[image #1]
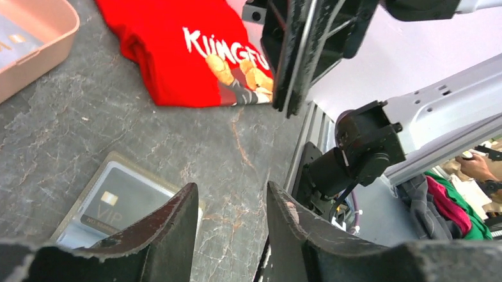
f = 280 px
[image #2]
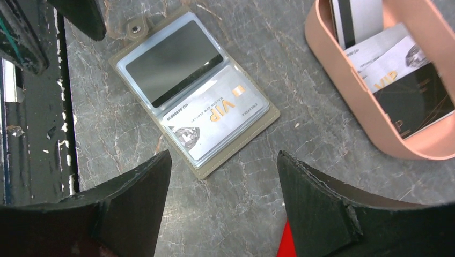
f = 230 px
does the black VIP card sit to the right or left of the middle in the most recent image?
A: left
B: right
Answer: B
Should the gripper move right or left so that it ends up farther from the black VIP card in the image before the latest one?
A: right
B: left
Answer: A
